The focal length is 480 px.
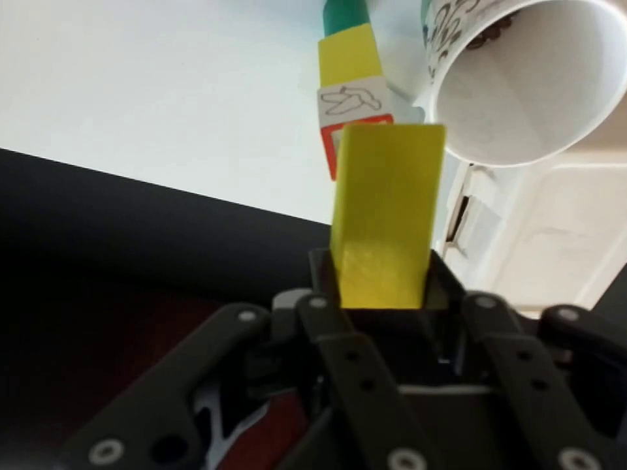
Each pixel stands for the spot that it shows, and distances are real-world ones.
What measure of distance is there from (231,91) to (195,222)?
43.5 cm

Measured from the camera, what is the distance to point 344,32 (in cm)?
25.6

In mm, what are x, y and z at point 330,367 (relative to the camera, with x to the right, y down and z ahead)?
(3, 26, 94)

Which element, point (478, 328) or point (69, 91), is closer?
point (478, 328)

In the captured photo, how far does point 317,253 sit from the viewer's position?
16.4cm

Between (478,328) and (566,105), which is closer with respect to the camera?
(478,328)

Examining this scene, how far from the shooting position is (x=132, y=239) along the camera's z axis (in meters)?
0.795

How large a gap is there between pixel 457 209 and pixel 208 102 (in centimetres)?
21.2

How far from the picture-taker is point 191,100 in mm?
350

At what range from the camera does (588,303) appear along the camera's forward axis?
42.3 cm

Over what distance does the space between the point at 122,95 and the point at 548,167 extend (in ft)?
0.977

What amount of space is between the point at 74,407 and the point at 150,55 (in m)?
0.648

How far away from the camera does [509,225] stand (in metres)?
0.355

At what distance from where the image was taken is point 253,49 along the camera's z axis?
324mm

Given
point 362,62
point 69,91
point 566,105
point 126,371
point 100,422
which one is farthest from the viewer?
point 126,371

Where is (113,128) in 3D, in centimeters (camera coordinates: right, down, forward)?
(-15.6, -8.3, 36.6)

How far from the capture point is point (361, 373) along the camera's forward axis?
0.306ft

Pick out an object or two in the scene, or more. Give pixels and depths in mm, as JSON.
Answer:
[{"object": "yellow block", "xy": [391, 215], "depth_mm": 147}]
